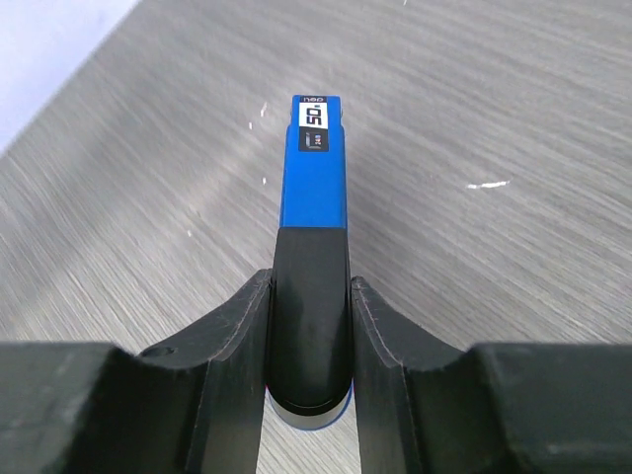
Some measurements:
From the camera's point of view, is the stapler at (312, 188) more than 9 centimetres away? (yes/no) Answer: yes
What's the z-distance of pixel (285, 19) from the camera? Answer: 34.7 centimetres
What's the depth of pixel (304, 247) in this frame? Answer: 13.8 centimetres
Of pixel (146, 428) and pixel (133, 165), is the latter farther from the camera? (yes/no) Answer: yes
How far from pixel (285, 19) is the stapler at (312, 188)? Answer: 26.4 centimetres
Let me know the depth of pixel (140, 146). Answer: 35.4 centimetres
